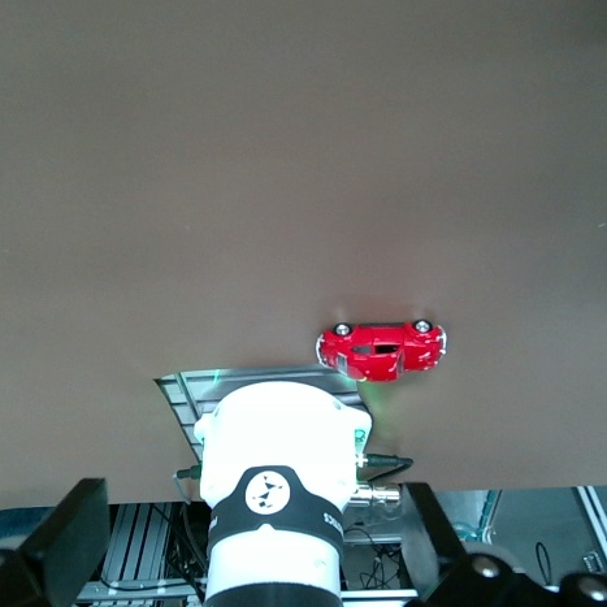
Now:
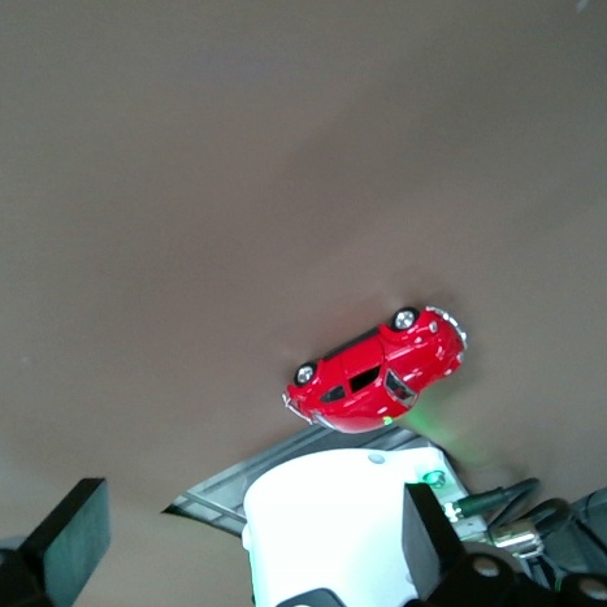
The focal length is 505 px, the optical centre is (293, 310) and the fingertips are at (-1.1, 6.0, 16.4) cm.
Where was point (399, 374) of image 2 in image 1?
[405, 356]
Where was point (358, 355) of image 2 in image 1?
[385, 333]
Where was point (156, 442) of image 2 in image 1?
[202, 327]
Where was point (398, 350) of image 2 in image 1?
[413, 341]
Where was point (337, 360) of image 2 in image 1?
[369, 330]
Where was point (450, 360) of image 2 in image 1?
[430, 362]
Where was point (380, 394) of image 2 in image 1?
[389, 362]
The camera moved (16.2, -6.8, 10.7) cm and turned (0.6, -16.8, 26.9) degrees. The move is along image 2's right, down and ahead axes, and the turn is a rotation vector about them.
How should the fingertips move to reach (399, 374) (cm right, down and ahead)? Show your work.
Match in image 1: (405, 356)
Lens distortion: small
Without the rotation = (405, 356) rotated by (-0.6, 16.8, -26.9) degrees = (582, 267)
Parallax in x = 582 - 399 = 183 px
Pixels from centre = 582 - 293 = 289 px
Depth = (focal length × move right - pixels from centre × move ahead) / parallax = (505 × 16.2 - 289 × 10.7) / 183 = (8181 - 3092.3) / 183 = 5088.7 / 183 = 27.8 cm
Right of the camera = (x - centre x) × depth / focal length = (399 - 293) × 27.8 / 505 = 5.8 cm
Down from the camera = (y - centre y) × depth / focal length = (374 - 310) × 27.8 / 505 = 3.5 cm
Offset = (right, down, depth) - fingertips = (5.8, 3.5, 27.8) - (-1.1, 6.0, 16.4) = (6.9, -2.5, 11.4) cm
Would closing now pinch that exact spot? no
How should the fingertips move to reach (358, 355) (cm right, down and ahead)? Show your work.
Match in image 1: (385, 333)
Lens distortion: small
Without the rotation = (385, 333) rotated by (-0.6, 16.8, -26.9) degrees = (548, 255)
Parallax in x = 548 - 358 = 190 px
Pixels from centre = 548 - 293 = 255 px
Depth = (focal length × move right - pixels from centre × move ahead) / parallax = (505 × 16.2 - 255 × 10.7) / 190 = (8181 - 2728.5) / 190 = 5452.5 / 190 = 28.7 cm
Right of the camera = (x - centre x) × depth / focal length = (358 - 293) × 28.7 / 505 = 3.7 cm
Down from the camera = (y - centre y) × depth / focal length = (355 - 310) × 28.7 / 505 = 2.6 cm
Offset = (right, down, depth) - fingertips = (3.7, 2.6, 28.7) - (-1.1, 6.0, 16.4) = (4.8, -3.4, 12.3) cm
Would closing now pinch that exact spot? no
